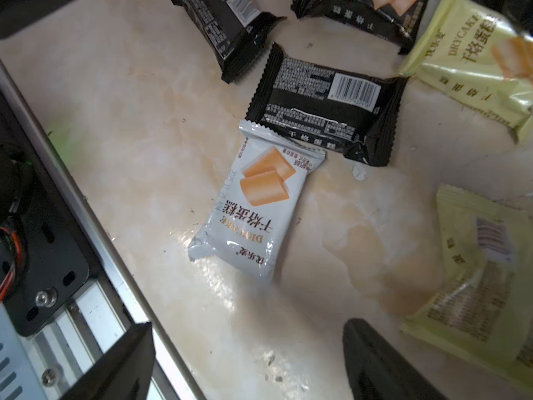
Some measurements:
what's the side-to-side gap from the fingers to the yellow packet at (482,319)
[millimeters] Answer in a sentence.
The arm's lateral step to align the jaws with the yellow packet at (482,319) is 109 millimeters to the right.
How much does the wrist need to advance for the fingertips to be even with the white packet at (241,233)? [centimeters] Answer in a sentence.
The white packet at (241,233) lies ahead of the gripper tips, along the gripper axis, by 6.5 centimeters.
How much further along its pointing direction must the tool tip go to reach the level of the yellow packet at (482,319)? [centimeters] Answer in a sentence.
Only counting the approach direction, the yellow packet at (482,319) is forward of the fingertip plane by 2.1 centimeters.
